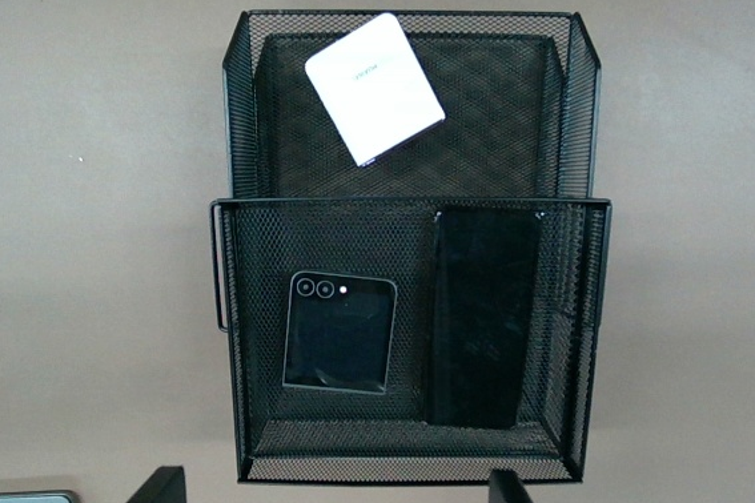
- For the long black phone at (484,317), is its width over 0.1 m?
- No
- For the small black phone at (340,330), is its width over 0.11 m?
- No
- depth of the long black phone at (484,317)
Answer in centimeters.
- 35.2 cm
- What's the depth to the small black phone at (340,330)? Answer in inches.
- 14.0 in
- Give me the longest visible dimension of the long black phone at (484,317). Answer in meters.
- 0.157 m
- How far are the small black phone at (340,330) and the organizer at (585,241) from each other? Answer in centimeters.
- 17.8 cm
